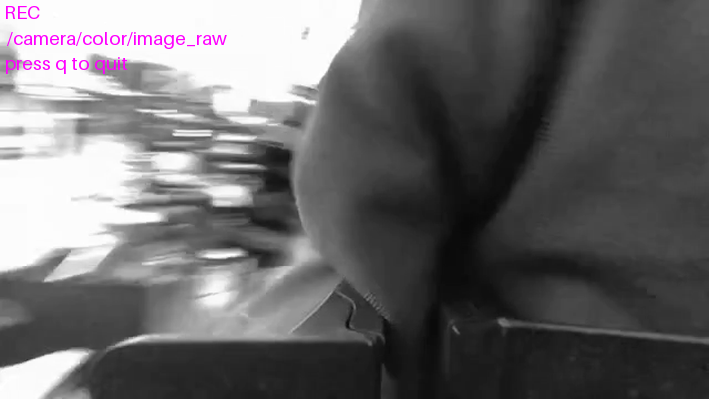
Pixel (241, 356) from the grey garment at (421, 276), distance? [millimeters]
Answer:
About 46 millimetres.
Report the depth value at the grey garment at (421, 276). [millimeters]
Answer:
It's about 74 millimetres away.
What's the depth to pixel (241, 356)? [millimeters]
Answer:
Roughly 35 millimetres.
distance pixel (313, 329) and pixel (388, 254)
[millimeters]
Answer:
It comes to 22 millimetres.
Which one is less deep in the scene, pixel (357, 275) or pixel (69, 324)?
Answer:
Pixel (357, 275) is closer.
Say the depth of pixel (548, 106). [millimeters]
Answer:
Roughly 73 millimetres from the viewpoint.
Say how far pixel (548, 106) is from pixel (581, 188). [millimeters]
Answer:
Estimated: 18 millimetres.
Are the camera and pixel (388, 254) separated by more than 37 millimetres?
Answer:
Yes.
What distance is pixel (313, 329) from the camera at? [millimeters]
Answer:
Estimated at 61 millimetres.
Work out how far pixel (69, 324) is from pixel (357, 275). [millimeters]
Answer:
Close to 619 millimetres.
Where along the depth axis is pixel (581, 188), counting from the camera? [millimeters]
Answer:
Roughly 71 millimetres.
